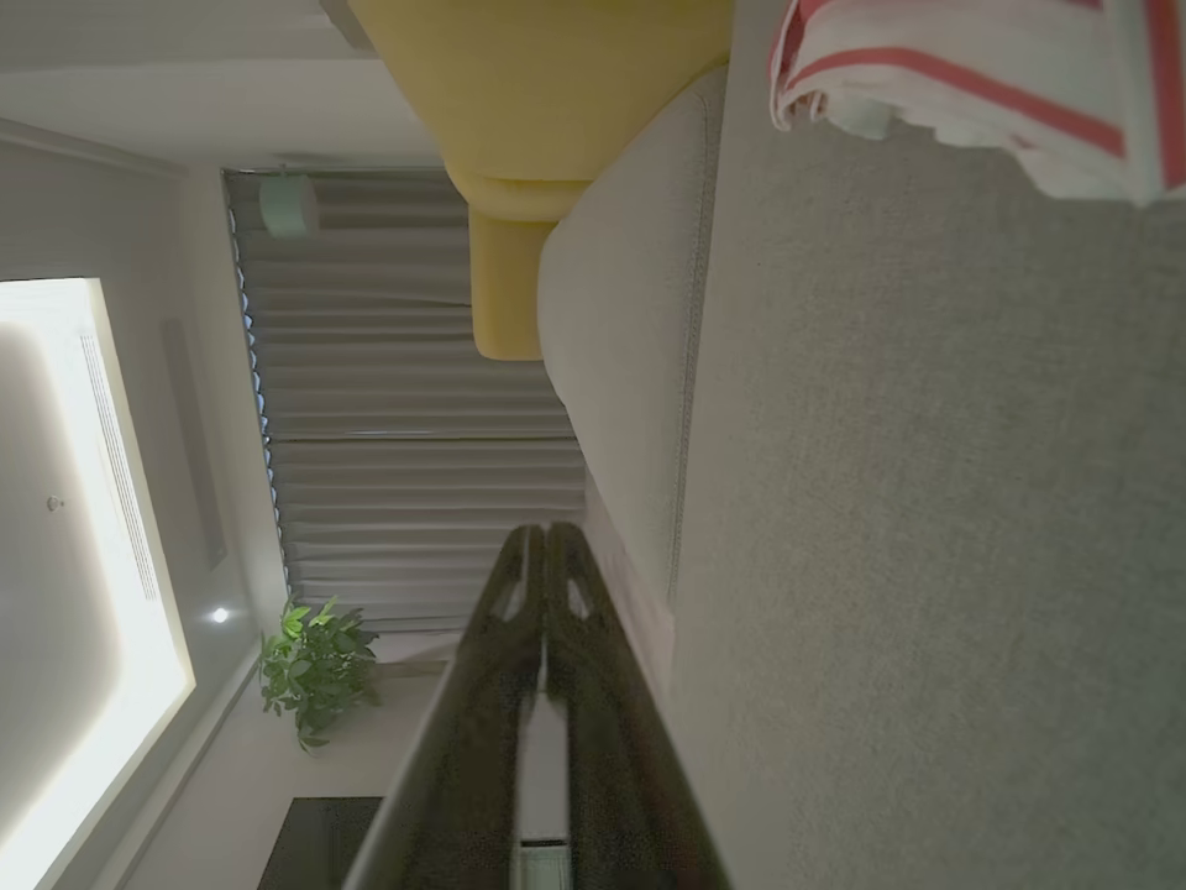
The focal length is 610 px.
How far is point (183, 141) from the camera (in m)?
2.52
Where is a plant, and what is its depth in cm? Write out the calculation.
Pixel: (316, 659)
Opposite edges: (261, 677), (371, 673)
Size in pixels = sqrt((371 - 261)**2 + (677 - 673)**2) = 110 px
Physical size ~ 60.7 cm
Depth = focal length * physical size / size in pixels = 610 * 60.7 / 110 = 336.6 cm
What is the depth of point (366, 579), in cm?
417.8
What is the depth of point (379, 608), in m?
4.26
